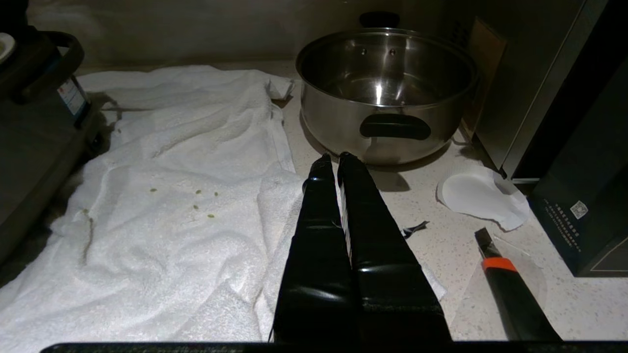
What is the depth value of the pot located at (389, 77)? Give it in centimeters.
56.1
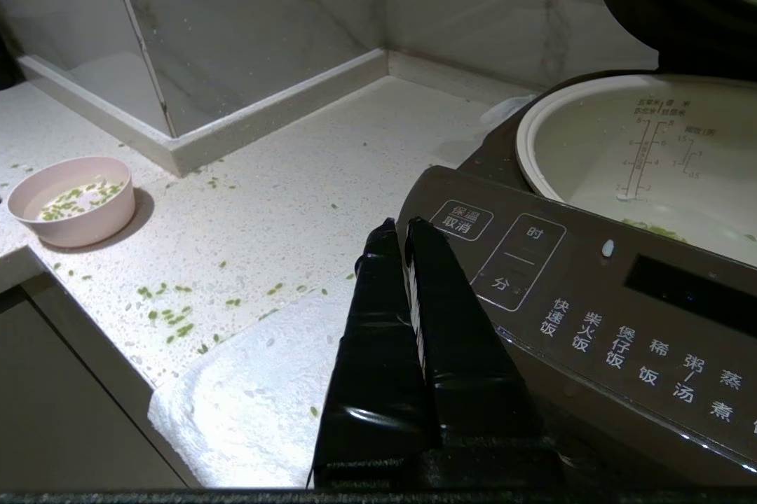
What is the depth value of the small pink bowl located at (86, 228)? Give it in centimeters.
45.8
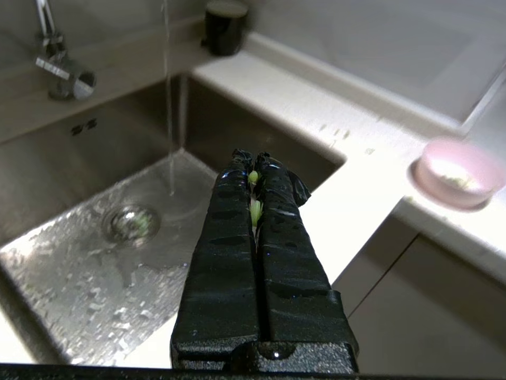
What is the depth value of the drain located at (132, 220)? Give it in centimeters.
72.1
